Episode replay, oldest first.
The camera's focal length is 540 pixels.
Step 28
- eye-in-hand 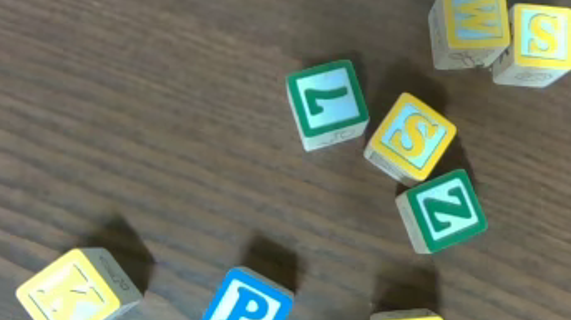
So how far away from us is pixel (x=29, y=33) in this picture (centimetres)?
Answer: Approximately 28.3 centimeters
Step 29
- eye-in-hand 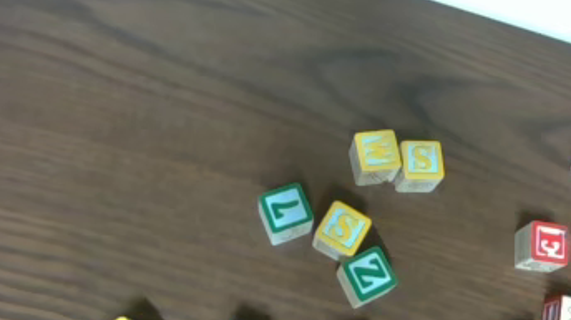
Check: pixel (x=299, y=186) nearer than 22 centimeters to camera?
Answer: No
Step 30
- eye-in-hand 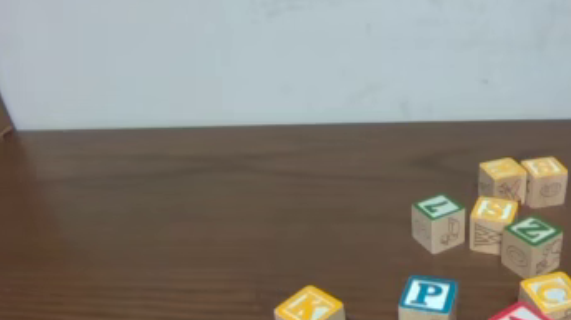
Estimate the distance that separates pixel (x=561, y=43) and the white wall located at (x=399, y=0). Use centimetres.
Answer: Approximately 17.4 centimeters
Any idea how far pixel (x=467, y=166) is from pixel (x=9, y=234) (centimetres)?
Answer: Approximately 41.0 centimeters
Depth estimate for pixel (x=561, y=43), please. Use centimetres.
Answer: Approximately 52.9 centimeters
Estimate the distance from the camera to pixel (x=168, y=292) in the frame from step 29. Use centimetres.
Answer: Approximately 37.6 centimeters
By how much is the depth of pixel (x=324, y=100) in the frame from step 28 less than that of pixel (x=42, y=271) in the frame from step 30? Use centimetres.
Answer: 20.7 centimeters
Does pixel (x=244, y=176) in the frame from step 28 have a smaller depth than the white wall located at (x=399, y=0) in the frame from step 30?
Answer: Yes
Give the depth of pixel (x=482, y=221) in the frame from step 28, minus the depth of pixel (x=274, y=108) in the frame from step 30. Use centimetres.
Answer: -41.9 centimeters
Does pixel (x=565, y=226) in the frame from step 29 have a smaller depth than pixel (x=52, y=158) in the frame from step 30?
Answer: Yes
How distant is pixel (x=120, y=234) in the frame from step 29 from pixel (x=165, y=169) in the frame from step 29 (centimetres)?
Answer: Approximately 5.5 centimeters
